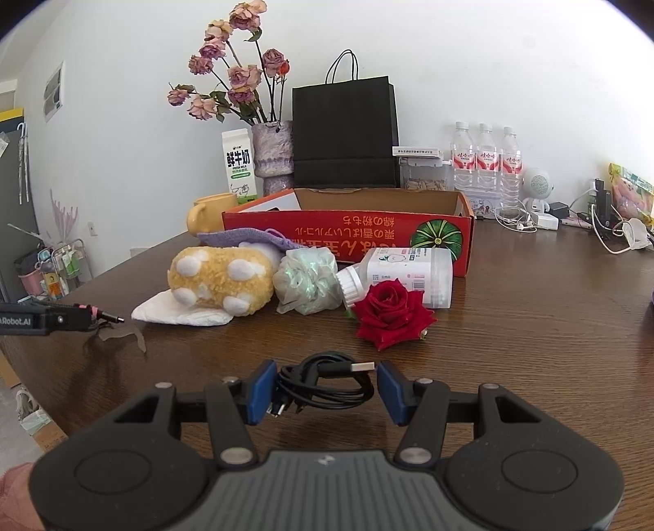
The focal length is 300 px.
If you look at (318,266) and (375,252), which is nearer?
(318,266)

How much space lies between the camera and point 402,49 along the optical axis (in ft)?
1.90

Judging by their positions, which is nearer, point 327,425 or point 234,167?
point 327,425

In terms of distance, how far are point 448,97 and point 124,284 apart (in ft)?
2.65

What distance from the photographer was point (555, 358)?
0.18m

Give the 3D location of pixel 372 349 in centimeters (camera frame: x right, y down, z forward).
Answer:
(3.4, 4.0, 22.2)

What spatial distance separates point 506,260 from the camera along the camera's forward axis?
0.37 metres

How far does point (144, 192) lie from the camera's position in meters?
1.06

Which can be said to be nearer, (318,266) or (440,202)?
(318,266)

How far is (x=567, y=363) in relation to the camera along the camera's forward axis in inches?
6.93

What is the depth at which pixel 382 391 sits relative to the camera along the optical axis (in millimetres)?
117

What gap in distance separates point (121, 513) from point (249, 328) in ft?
0.76

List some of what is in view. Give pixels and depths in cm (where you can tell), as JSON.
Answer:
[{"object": "yellow plush toy", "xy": [220, 280], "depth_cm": 25.0}, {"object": "green mesh puff", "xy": [307, 280]}, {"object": "coiled thin black USB cable", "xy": [322, 386]}, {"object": "white cloth", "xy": [180, 314], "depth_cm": 26.1}, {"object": "red cardboard box", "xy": [348, 235], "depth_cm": 34.7}]

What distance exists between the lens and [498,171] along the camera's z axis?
606 millimetres

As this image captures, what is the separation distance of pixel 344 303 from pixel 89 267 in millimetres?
1921

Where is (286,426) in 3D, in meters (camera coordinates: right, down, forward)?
(-0.023, 0.076, 0.163)

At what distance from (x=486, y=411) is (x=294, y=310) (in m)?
0.23

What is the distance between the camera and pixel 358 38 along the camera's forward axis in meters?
0.60
